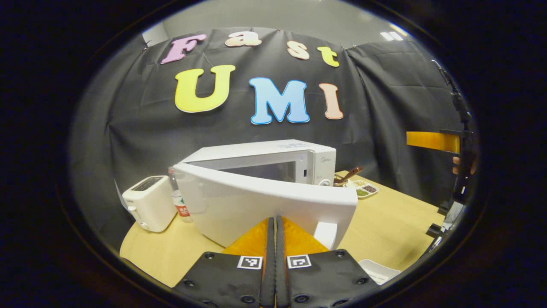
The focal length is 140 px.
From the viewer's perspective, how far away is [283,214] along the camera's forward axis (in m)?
0.146

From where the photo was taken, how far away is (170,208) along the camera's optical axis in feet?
1.289

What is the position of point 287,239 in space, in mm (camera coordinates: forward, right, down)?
(97, 12, 81)

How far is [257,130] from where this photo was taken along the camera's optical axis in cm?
73.0

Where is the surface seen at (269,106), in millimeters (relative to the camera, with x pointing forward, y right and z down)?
(732, -23, -325)

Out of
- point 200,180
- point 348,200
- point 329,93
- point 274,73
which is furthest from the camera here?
point 329,93

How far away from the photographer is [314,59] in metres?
0.791

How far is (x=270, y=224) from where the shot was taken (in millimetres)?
126

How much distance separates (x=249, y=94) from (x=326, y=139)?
58.5 centimetres

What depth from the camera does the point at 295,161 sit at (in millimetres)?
387

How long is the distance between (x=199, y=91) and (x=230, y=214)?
0.716 metres

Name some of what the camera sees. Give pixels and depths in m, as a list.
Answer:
- microwave door [264,205]: 0.154 m

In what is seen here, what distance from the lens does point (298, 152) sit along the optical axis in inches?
15.06

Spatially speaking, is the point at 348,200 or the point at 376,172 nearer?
the point at 348,200

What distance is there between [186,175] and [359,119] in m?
1.179

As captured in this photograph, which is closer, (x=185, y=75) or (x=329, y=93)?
(x=185, y=75)

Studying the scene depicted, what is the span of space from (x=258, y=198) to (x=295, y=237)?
0.072 metres

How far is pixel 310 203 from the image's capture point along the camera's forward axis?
0.130m
